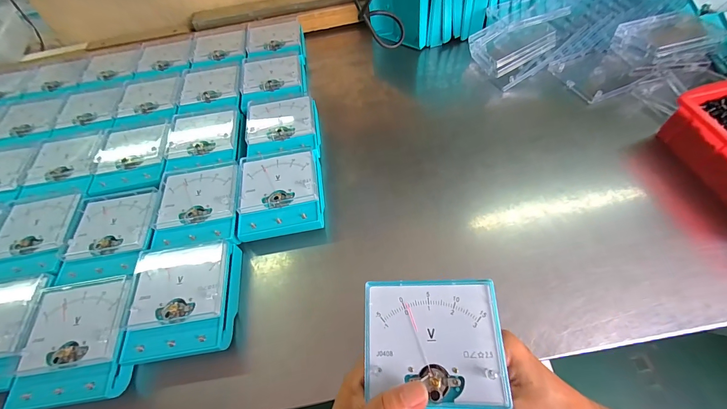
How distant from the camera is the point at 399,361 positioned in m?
0.23

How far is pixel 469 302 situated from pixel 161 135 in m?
0.47

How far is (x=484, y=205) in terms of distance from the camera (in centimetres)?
38.8

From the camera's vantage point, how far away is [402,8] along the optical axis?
544 mm

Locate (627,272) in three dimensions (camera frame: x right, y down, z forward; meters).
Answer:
(0.276, 0.072, 0.329)

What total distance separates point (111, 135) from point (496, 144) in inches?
22.21

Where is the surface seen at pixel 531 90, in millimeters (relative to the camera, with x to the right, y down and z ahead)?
(263, -178, 490)

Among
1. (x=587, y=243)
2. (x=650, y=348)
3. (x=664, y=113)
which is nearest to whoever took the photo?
(x=587, y=243)

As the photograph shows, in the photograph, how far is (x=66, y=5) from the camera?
0.57 metres

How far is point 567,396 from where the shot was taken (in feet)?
0.75

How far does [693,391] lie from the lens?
85.3 centimetres

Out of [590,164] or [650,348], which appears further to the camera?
[650,348]

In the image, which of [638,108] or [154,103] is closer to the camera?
[638,108]

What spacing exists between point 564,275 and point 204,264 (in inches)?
15.16

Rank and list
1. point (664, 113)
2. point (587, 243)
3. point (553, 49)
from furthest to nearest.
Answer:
point (553, 49), point (664, 113), point (587, 243)

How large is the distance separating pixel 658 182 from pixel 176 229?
0.59 metres

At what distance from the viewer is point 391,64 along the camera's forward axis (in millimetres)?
618

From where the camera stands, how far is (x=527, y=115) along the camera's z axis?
17.92 inches

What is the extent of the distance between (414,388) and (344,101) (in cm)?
42.8

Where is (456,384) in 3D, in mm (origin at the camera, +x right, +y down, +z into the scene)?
(66, 126, 221)

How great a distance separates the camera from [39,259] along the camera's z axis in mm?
372

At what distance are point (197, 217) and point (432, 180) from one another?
298 millimetres

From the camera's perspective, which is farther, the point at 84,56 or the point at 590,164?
the point at 84,56
